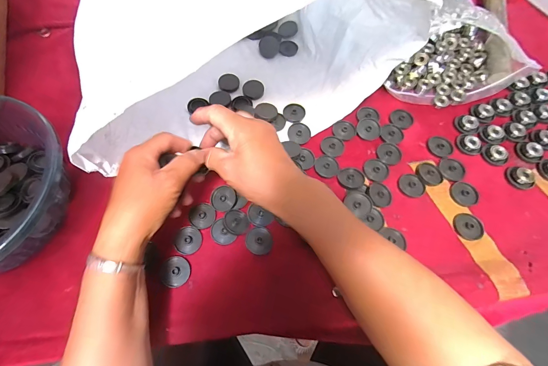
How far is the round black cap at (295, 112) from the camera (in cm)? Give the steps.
Opposite edges: (282, 113), (305, 113)
Real size ≈ 3.4 cm
Size in the image = 305 - 282 = 23 px
Focal length ≈ 290 px
Distance from the camera = focal length × real size / size in the image = 290 × 3.4 / 23 = 42.9 cm
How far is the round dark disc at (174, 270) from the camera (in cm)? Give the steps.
Opposite edges: (175, 256), (175, 288)
Real size ≈ 3.6 cm
Size in the image = 288 - 256 = 32 px
Distance from the camera = focal length × real size / size in the image = 290 × 3.6 / 32 = 32.6 cm
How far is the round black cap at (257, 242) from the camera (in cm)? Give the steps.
Opposite edges: (259, 226), (259, 255)
Real size ≈ 3.4 cm
Size in the image = 255 - 226 = 29 px
Distance from the camera = focal length × real size / size in the image = 290 × 3.4 / 29 = 34.0 cm
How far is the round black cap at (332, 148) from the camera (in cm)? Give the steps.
Opposite edges: (320, 146), (344, 146)
Real size ≈ 3.3 cm
Size in the image = 344 - 320 = 24 px
Distance from the camera = focal length × real size / size in the image = 290 × 3.3 / 24 = 39.9 cm
